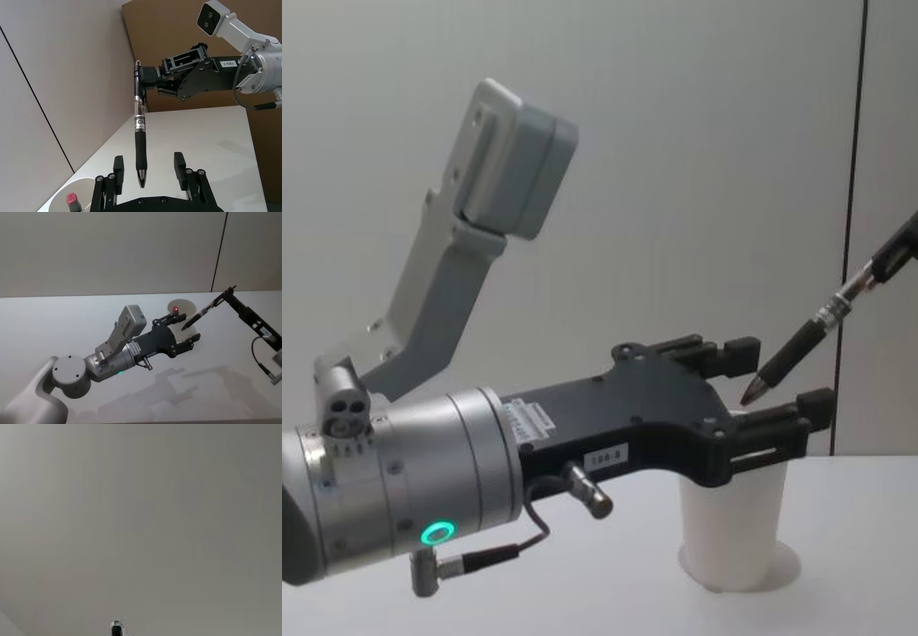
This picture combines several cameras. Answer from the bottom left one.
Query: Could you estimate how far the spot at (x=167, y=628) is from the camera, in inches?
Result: 29.4
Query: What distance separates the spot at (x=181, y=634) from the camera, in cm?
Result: 73.6
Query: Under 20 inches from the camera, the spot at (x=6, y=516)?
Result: No
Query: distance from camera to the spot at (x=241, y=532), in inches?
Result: 21.9
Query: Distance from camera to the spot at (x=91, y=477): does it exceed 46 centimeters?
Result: Yes
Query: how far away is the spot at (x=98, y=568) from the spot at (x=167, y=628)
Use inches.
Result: 6.6
